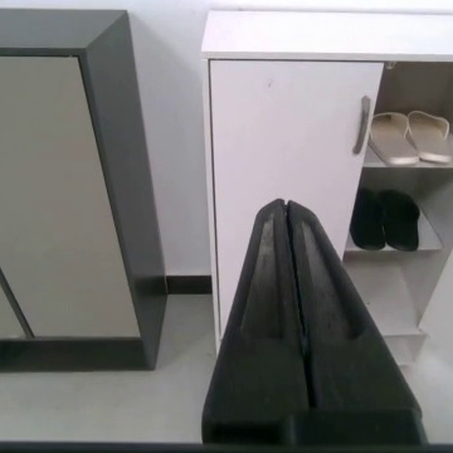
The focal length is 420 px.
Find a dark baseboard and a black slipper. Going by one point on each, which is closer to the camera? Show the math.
Dark baseboard: at (183, 283), depth ≈ 116.3 cm
Black slipper: at (400, 209), depth ≈ 90.2 cm
Compare the depths: 90.2 < 116.3
Closer to the camera: black slipper
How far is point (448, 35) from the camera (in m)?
0.636
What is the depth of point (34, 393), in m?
0.963
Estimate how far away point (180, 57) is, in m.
0.806
